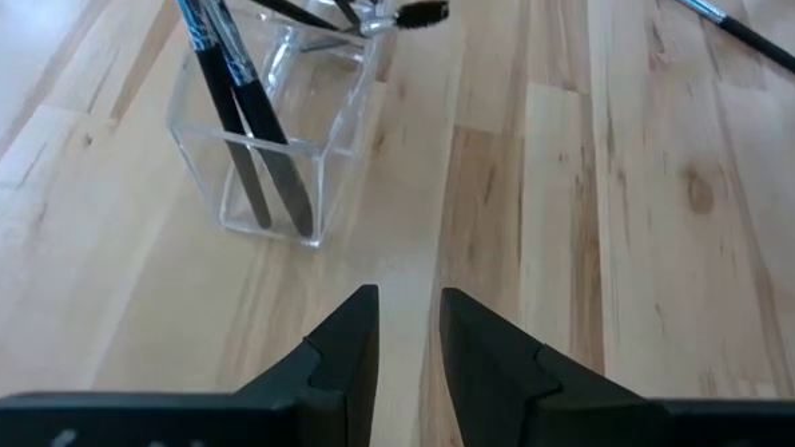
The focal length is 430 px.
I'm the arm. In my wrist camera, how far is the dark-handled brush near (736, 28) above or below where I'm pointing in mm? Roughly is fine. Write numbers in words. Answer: up ninety-one millimetres
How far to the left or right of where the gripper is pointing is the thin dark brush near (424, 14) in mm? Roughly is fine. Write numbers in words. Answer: right four millimetres
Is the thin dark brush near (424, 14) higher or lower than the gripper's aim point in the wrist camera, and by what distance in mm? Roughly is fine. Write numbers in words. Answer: up seventy-four millimetres
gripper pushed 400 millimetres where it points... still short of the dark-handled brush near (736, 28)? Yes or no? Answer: no
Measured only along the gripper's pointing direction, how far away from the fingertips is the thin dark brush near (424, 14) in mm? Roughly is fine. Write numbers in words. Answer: fifty-four millimetres
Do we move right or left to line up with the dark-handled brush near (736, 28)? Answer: right
